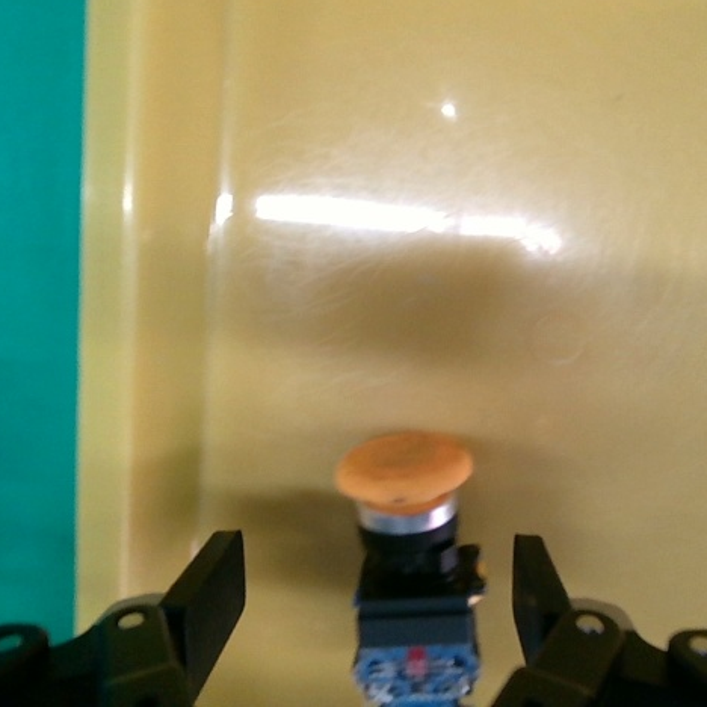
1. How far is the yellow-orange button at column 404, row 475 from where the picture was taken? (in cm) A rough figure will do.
Roughly 16 centimetres from the viewpoint.
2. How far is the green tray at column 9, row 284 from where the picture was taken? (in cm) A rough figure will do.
Roughly 18 centimetres from the viewpoint.
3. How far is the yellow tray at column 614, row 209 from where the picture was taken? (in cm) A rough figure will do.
Roughly 17 centimetres from the viewpoint.
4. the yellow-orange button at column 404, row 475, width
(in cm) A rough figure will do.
About 4 centimetres across.
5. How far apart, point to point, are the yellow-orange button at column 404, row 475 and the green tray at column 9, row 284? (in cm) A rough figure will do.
It comes to 14 centimetres.
